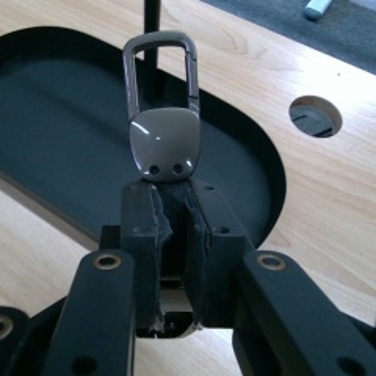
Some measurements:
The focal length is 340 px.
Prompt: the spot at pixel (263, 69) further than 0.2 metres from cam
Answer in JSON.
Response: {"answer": true}

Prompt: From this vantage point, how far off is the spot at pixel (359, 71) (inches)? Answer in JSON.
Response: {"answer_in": 14.9}

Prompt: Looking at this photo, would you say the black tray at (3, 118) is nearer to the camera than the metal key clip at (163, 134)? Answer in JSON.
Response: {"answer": false}

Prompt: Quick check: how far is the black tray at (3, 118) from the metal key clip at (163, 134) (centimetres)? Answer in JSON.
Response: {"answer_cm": 24.6}

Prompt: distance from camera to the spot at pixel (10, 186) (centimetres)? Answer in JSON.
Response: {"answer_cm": 26.4}

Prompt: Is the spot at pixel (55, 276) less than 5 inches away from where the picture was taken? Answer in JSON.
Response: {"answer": false}

